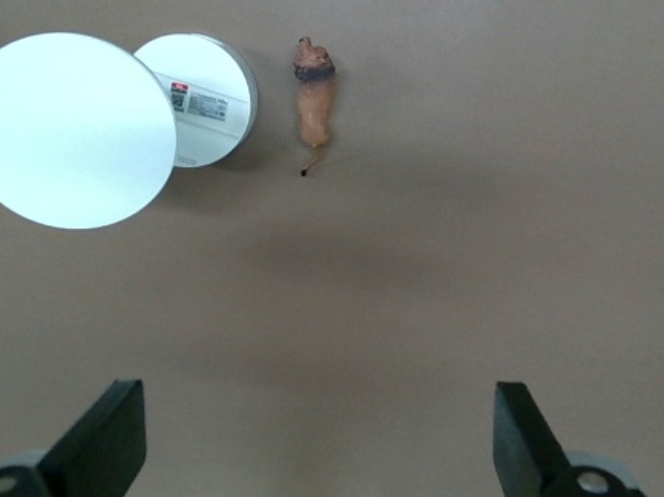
- How far should I advance the hand so its fingertips are level with the disc (centimeters)?
- 18.2 cm.
- how far do I still have to push forward to be even with the lion
Answer in centimeters.
- 34.3 cm.
- Figure out whether the lion lies left or right of the hand.
- Left.
- What translation of the gripper, in its own frame, lands the fingertips on the stand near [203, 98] (centimeters)?
- 12.8 cm to the left; 9.4 cm up; 37.2 cm forward.
- Determine the lateral and vertical displacement of the end effector required to align it with the disc in the end effector's frame. Answer in centimeters.
- 15.8 cm to the left; 7.1 cm up.
- For alignment with the lion, how much vertical motion in the tool frame does the gripper need (centimeters)?
- 9.0 cm up.
